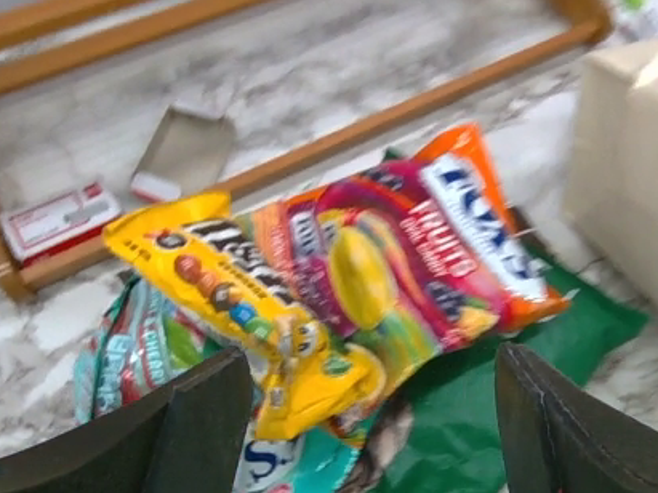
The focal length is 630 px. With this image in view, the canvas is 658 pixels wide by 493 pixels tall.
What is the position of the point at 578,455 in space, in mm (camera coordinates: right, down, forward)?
(33, 28, 78)

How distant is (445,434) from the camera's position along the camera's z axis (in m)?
0.29

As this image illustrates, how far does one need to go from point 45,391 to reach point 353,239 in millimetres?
226

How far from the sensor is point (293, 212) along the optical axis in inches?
12.55

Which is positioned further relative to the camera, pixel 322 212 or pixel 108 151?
pixel 108 151

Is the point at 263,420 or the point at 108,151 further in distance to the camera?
the point at 108,151

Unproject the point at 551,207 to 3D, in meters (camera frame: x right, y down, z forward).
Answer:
(0.164, -0.029, 0.451)

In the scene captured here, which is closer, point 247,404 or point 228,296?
point 247,404

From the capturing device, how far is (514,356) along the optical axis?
0.13 m

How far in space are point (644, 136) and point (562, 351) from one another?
0.422 ft

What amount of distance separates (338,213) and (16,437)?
9.40 inches

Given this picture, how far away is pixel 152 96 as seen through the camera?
0.51 m

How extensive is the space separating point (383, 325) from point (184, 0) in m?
0.38

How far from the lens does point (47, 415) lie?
38.8 centimetres

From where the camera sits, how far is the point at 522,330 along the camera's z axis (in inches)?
12.28

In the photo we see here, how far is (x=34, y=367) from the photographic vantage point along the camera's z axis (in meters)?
0.40

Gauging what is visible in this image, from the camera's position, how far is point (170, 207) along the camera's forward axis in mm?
288
